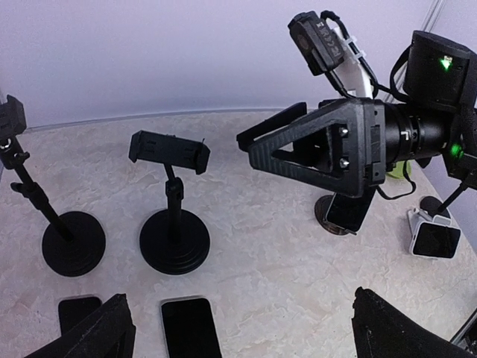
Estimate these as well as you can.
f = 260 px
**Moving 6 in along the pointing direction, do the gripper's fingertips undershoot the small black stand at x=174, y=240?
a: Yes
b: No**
a

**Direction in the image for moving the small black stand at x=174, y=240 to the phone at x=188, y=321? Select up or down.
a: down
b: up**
a

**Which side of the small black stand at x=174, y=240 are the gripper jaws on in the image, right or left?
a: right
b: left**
a

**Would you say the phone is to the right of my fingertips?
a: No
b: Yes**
a

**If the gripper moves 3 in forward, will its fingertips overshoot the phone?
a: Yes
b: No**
b

